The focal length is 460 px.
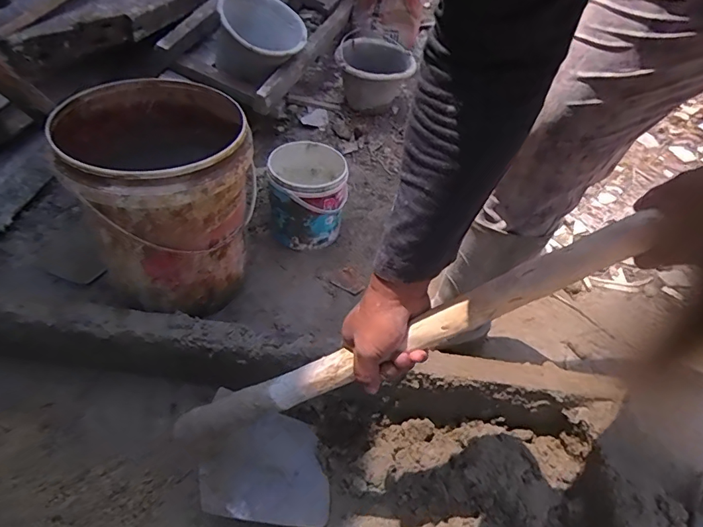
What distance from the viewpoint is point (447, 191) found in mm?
387

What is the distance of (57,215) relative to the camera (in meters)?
1.092

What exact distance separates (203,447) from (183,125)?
0.598 m

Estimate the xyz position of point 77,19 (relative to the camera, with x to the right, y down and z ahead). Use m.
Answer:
(-0.678, -0.604, 1.127)

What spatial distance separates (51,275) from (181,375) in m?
0.409

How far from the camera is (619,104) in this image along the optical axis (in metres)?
0.497

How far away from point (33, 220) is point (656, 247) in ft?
3.986

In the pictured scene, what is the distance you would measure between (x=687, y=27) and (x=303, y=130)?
43.35 inches

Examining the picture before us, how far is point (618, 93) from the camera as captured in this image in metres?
0.488

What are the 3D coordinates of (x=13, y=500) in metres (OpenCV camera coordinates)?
(-0.483, 0.338, 0.651)

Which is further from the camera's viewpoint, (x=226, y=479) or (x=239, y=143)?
(x=239, y=143)

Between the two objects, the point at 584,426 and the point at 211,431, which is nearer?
the point at 211,431

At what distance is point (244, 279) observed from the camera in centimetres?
96.8

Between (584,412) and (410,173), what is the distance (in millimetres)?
535

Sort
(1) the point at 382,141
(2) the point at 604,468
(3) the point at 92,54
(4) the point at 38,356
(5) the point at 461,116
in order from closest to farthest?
(5) the point at 461,116, (2) the point at 604,468, (4) the point at 38,356, (3) the point at 92,54, (1) the point at 382,141

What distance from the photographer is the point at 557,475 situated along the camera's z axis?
720 millimetres

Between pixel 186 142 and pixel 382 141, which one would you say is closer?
pixel 186 142

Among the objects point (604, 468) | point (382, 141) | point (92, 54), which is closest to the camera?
point (604, 468)

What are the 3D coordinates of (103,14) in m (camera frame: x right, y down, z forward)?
(-0.647, -0.650, 1.188)

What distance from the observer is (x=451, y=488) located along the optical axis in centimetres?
71.0

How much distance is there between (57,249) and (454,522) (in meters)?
0.975

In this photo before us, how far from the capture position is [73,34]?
1.074m

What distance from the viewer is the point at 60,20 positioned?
1.082 m
